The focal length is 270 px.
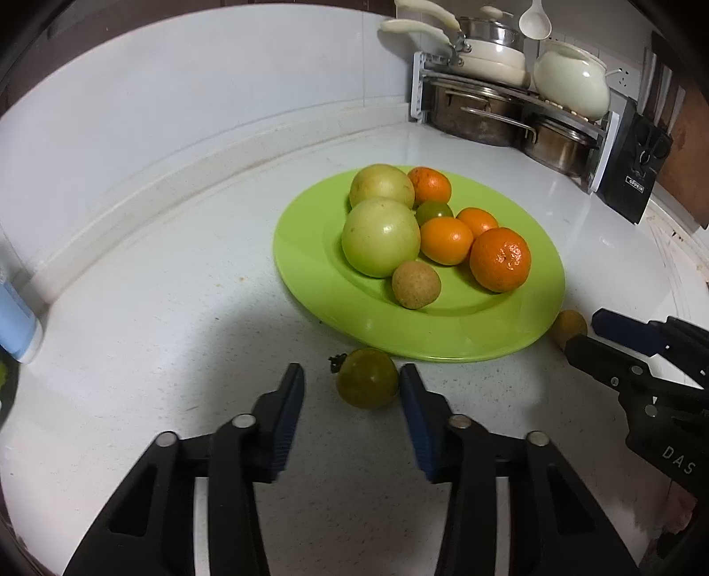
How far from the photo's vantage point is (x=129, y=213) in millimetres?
224

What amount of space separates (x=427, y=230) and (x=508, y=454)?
13.7cm

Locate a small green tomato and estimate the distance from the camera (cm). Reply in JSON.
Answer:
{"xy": [366, 383], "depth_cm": 10.8}

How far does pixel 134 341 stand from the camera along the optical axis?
5.78 inches

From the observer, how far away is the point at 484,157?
13.94 inches

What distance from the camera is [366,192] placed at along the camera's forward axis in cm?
18.0

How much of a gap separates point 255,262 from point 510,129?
1.705 feet

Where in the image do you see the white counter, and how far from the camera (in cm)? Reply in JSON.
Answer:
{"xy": [155, 284], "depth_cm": 18.3}

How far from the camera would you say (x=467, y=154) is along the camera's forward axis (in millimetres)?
356

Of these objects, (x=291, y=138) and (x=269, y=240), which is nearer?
(x=269, y=240)

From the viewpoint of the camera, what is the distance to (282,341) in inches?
5.85

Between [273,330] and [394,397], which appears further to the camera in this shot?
[273,330]

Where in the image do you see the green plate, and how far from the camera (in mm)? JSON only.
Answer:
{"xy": [509, 336], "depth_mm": 125}

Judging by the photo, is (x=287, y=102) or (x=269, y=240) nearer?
(x=269, y=240)

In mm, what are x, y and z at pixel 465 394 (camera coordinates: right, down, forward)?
(58, 48, 125)

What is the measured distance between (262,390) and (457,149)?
1.440 feet

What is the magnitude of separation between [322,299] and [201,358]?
8.1 cm

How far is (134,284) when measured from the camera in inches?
7.22

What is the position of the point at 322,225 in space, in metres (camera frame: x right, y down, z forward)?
(-0.022, -0.056, 0.197)

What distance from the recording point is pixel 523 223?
196 mm
